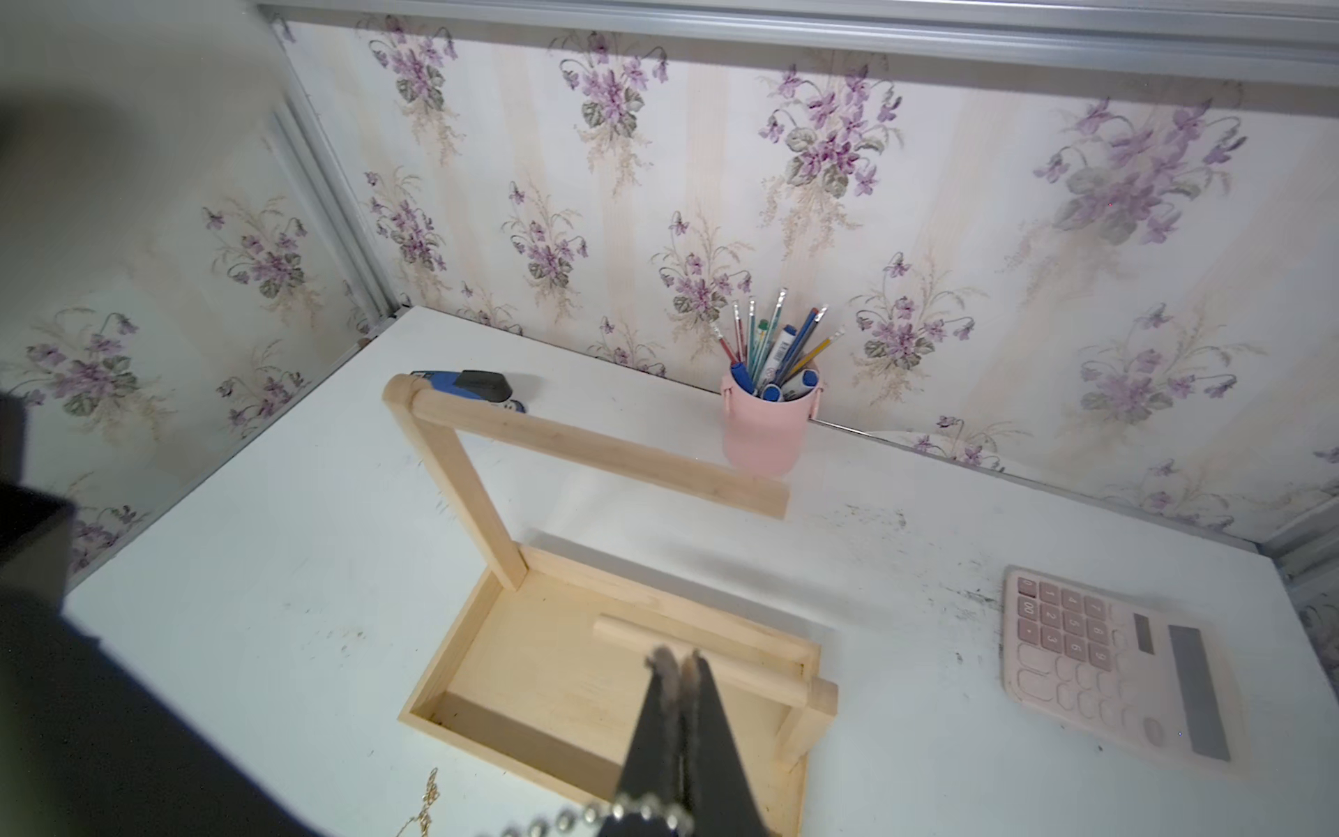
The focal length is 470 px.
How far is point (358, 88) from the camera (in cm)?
55.6
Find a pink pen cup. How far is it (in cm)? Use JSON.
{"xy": [764, 425], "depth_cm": 48.0}
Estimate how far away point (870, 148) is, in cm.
41.8
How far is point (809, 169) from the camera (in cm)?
44.6
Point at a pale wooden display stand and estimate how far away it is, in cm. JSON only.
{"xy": [532, 684], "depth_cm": 40.2}
